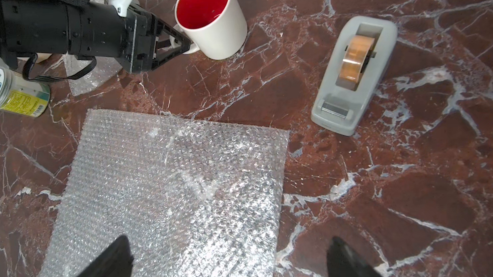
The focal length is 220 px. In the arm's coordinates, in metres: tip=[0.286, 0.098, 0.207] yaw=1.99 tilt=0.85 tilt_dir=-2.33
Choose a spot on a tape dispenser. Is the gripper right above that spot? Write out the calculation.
Tape dispenser: at (353, 73)
Going straight down, the gripper lands at: (292, 212)
Error right in the picture ≈ 0.079 m
Error up in the picture ≈ 0.133 m
Picture right, in the arm's axes = (cos(yaw), sin(yaw)) = (cos(1.99), sin(1.99)) = (-0.407, 0.913)
Picture up, in the arm's axes = (-sin(yaw), cos(yaw)) = (-0.913, -0.407)
Move = error right × picture right + error up × picture up = 0.079 × (-0.407, 0.913) + 0.133 × (-0.913, -0.407) = (-0.154, 0.018) m
Target = tip + move = (0.286, 0.098) + (-0.154, 0.018) = (0.132, 0.116) m
Length of the move = √((-0.154)² + 0.018²) = 0.155 m
Lined up (within 0.02 m)? 0.155 ≥ 0.02, so no
